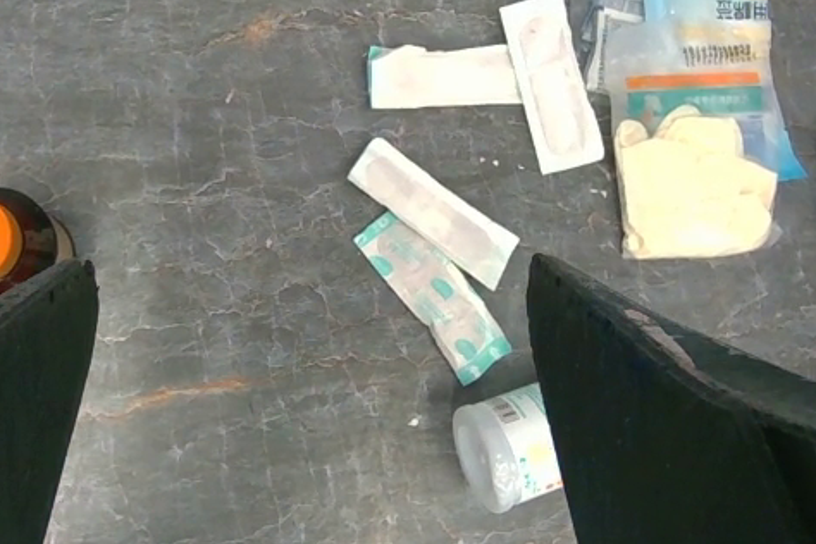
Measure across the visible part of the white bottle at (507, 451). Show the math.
Physical size: about 4.3 cm
Edge pixels: (491, 399), (524, 502)
Size in pixels = sqrt((524 - 491)^2 + (502 - 399)^2) = 108 px
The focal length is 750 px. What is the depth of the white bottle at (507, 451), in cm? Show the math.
Distance = focal length * physical size / size in pixels = 750 * 4.3 / 108 = 29.9 cm
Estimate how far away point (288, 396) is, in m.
0.336
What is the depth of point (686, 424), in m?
0.084
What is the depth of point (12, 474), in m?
0.107
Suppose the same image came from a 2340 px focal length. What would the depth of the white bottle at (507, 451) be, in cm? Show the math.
Distance = focal length * physical size / size in pixels = 2340 * 4.3 / 108 = 93.2 cm
